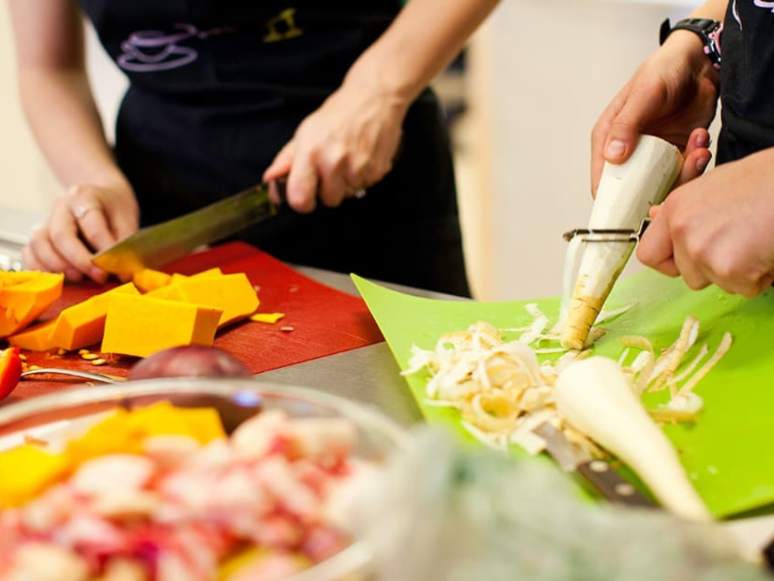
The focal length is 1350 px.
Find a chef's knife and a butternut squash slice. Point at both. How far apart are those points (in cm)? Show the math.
Chef's knife: at (189, 232), depth ≈ 132.7 cm
Butternut squash slice: at (156, 324), depth ≈ 110.6 cm
Difference in the image plane ≈ 8.6 cm
Depth difference = 132.7 - 110.6 = 22.1 cm
Straight-line distance = √(difference in the image plane² + depth difference²) = √(8.6² + 22.1²) = 23.7 cm
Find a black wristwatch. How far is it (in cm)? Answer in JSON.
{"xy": [703, 32], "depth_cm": 120.0}
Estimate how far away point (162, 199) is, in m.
1.58
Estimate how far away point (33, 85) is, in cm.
161.9
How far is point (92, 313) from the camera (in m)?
1.15
